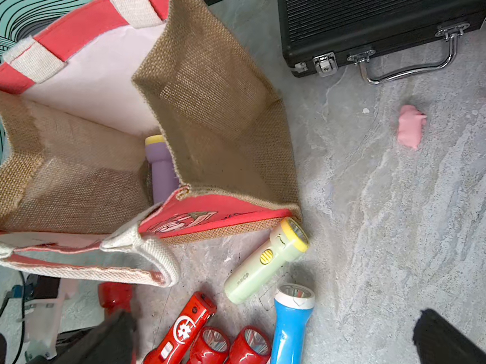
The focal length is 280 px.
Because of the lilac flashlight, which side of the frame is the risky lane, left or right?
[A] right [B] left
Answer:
[B] left
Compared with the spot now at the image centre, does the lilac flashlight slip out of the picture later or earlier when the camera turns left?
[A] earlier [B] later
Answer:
[B] later
